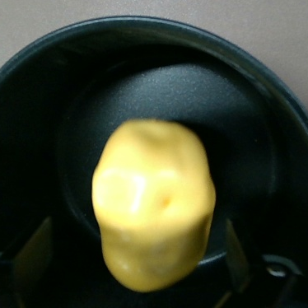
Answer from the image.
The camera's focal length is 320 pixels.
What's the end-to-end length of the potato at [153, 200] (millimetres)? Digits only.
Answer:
81
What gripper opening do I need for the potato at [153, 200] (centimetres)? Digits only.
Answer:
5.7
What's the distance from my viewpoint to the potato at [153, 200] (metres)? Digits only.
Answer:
0.140
